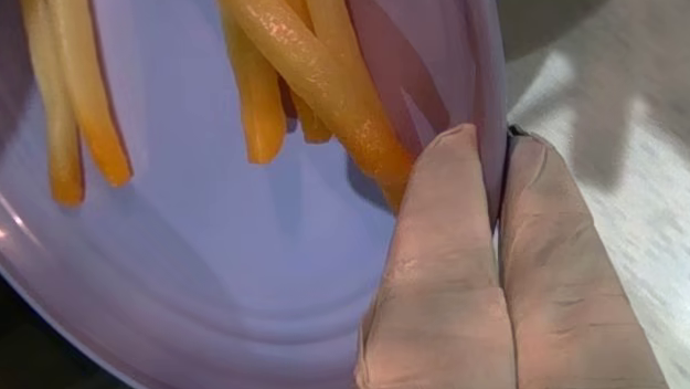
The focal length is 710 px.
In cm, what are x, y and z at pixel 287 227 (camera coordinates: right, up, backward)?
(-1.4, -0.8, -18.2)

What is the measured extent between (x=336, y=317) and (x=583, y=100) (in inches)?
4.00

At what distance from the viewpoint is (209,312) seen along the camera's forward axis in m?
0.200

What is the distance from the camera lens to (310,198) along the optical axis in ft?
0.573

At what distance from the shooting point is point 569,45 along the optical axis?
0.208 m

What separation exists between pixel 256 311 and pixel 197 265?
2.3 centimetres

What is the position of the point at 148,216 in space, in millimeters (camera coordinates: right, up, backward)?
(-55, -6, -208)

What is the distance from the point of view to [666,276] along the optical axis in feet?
0.683

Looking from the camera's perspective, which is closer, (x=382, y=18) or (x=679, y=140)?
(x=382, y=18)

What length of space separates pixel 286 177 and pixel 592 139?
0.321ft

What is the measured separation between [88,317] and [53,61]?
0.072 metres

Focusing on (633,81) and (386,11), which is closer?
(386,11)

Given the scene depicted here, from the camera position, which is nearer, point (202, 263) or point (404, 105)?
point (404, 105)

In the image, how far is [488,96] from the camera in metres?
0.112

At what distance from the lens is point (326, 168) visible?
0.169m

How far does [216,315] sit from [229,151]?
0.046m

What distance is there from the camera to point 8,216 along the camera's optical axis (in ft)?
0.726

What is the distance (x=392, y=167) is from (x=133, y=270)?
0.104 meters

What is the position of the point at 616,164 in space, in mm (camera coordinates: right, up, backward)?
(83, 9, -210)

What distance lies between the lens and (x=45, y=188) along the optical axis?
0.220 meters

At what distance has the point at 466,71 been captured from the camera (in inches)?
4.93
